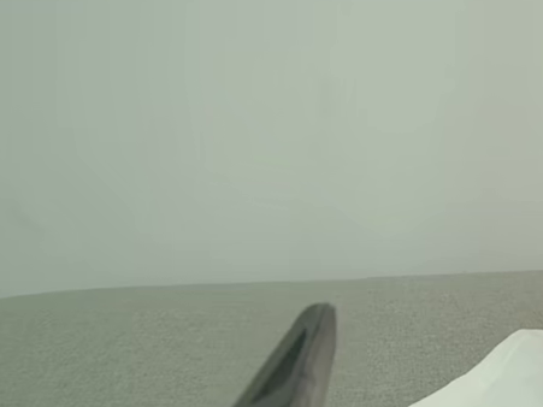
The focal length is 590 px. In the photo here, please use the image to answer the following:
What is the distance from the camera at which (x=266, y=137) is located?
0.642 m

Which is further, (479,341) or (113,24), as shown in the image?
(113,24)

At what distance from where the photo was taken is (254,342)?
0.400m

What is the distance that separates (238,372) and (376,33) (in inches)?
14.92

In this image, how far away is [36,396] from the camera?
1.243 feet

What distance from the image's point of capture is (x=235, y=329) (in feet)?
1.390

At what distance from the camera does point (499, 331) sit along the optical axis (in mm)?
363

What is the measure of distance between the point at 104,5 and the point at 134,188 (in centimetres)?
17.2

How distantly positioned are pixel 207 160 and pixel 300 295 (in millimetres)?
233

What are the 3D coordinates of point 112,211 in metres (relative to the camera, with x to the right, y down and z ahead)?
(-0.160, 0.012, 0.688)

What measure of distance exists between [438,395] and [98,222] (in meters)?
0.482

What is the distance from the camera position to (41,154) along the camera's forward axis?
0.684m

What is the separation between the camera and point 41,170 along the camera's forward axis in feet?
2.261

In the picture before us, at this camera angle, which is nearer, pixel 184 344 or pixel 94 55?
pixel 184 344

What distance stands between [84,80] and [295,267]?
0.271 m

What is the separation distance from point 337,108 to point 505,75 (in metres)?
0.174

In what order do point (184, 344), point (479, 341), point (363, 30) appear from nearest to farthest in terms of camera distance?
1. point (479, 341)
2. point (184, 344)
3. point (363, 30)

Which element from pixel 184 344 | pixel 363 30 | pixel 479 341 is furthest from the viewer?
pixel 363 30

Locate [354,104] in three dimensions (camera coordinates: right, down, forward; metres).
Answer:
(0.085, -0.101, 0.618)

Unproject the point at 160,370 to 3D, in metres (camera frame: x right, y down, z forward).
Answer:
(-0.068, 0.104, 0.382)

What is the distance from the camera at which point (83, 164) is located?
68.0 centimetres

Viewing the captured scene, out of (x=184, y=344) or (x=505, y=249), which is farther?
(x=505, y=249)

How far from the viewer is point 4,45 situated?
26.11 inches
